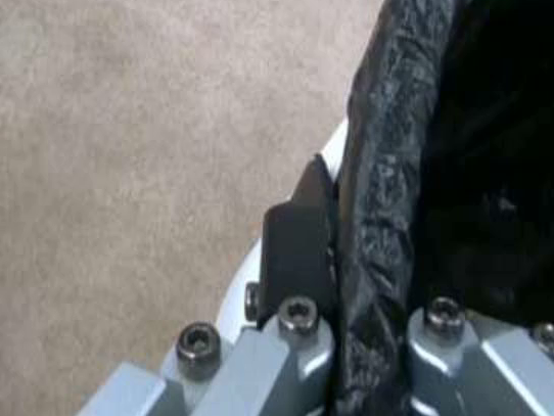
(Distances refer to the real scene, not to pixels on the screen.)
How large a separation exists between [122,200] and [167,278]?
0.106m

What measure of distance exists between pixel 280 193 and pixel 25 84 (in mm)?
383

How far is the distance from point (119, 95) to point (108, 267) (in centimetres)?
23.8

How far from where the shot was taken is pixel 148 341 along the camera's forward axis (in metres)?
0.582

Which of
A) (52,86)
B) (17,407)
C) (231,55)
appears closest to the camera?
(17,407)

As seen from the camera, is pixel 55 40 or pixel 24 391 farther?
pixel 55 40

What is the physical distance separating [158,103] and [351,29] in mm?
491

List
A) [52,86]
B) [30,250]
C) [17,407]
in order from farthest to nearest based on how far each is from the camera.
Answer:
[52,86]
[30,250]
[17,407]

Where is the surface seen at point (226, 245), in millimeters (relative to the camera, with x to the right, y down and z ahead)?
(-68, 38, 684)

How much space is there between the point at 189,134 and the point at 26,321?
31.2 centimetres

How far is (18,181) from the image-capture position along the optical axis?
2.079ft

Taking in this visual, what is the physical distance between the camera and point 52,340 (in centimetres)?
54.8

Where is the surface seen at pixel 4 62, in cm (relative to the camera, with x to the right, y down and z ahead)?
(-39.0, -15.6, 72.2)

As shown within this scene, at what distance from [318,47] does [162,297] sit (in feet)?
1.820

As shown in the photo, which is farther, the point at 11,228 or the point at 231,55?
the point at 231,55

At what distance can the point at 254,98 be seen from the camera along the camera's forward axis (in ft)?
2.823

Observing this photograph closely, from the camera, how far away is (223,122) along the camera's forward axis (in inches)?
31.75

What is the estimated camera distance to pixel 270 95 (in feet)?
2.885

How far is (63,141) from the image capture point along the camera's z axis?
2.254 ft

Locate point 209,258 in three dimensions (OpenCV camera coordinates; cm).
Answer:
(-8.9, 4.9, 66.6)

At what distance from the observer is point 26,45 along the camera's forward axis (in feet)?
2.465

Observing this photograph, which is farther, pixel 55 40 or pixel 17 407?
pixel 55 40

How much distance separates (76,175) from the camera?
66.5cm
